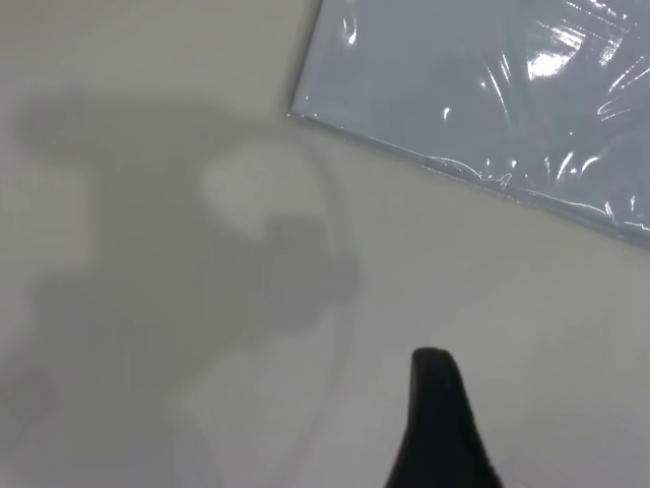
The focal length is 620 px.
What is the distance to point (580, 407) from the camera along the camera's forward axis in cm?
35.0

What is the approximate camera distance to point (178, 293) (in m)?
0.286

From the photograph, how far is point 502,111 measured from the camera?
0.316 m

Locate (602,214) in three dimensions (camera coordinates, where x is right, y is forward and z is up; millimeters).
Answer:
(146, 339, 20)

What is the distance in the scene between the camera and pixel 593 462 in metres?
0.357

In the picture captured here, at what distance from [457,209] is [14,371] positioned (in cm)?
21.8

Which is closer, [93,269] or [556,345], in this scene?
[93,269]

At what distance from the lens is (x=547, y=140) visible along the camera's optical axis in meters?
0.325

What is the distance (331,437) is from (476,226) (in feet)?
0.428

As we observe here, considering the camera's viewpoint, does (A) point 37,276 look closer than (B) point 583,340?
Yes

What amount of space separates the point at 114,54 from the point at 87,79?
0.051 ft

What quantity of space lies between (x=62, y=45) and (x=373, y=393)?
214mm

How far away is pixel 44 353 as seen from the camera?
274 millimetres

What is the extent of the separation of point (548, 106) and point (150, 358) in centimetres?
23.3

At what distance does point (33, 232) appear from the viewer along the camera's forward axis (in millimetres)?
267

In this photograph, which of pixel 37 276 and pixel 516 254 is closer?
pixel 37 276

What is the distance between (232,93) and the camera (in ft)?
0.922

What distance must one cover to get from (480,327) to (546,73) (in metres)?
0.135

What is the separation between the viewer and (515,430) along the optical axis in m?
0.341

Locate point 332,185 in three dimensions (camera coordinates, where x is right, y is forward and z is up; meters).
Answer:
(0.000, 0.299, 0.032)

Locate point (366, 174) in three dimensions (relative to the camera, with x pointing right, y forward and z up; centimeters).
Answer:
(1.7, 30.2, 3.8)
